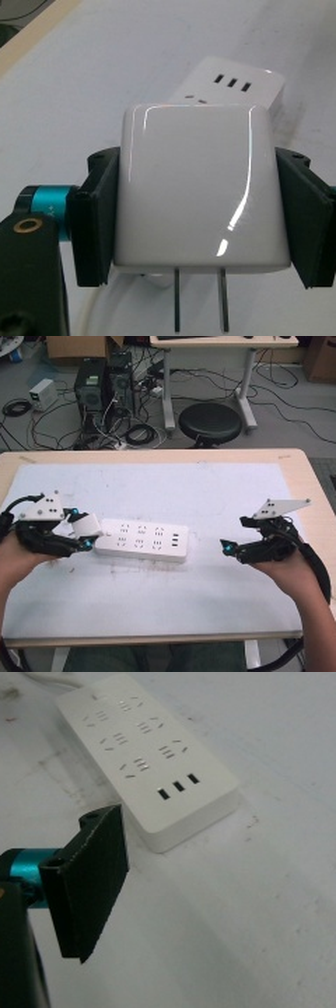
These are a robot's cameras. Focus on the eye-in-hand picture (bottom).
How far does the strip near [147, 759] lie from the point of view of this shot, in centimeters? 26.5 cm
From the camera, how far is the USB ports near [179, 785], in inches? 9.5 in
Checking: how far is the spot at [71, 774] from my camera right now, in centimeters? 31.0 cm
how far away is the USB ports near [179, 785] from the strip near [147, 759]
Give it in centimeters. 4.4 cm
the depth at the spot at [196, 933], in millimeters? 207 mm
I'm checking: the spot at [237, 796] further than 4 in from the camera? yes
